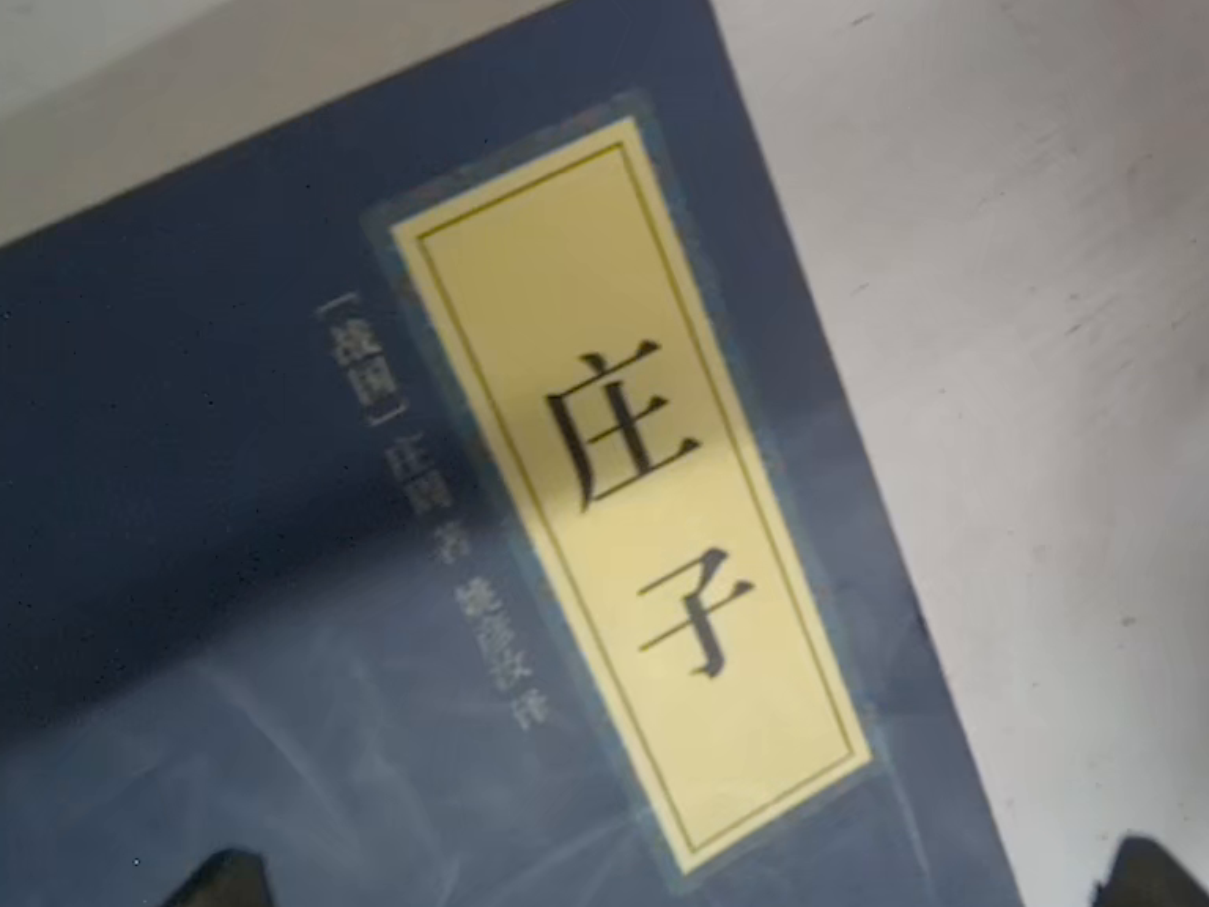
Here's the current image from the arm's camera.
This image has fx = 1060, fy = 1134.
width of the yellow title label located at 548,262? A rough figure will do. approximately 3 cm
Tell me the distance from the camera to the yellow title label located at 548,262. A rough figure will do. approximately 12 cm
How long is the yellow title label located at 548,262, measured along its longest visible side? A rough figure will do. approximately 9 cm
